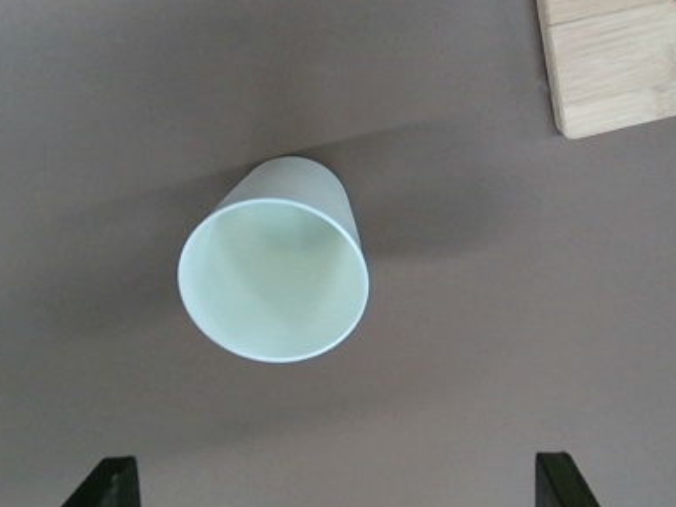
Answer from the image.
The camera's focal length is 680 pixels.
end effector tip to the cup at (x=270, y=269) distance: 177 mm.
